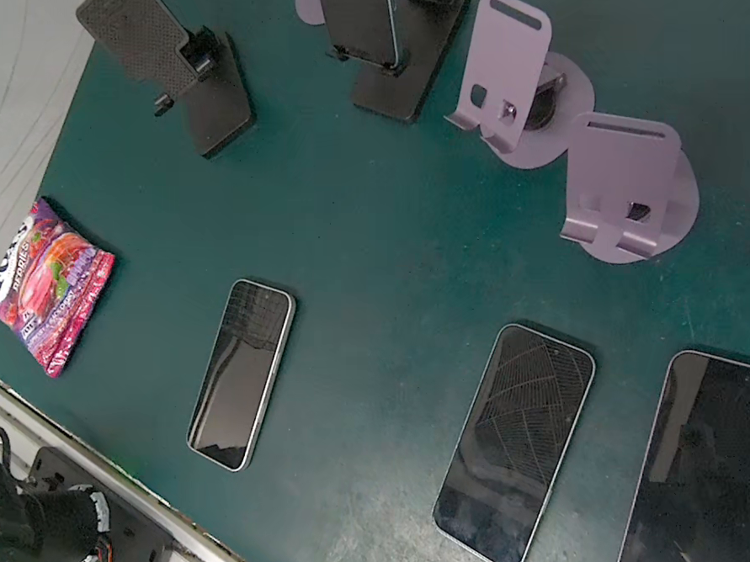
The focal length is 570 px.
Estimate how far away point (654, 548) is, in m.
0.341
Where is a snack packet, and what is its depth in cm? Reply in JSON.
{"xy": [50, 279], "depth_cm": 58.4}
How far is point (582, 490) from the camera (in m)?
0.370
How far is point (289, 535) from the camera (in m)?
0.450
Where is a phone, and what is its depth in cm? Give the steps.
Position in the image: (538, 370)
Opposite edges: (463, 428), (560, 464)
Size in the image = sqrt((560 - 463)**2 + (464 - 428)**2) = 103 px
Actual size ~ 6.9 cm
Depth = focal length * actual size / size in the image = 570 * 6.9 / 103 = 38.2 cm
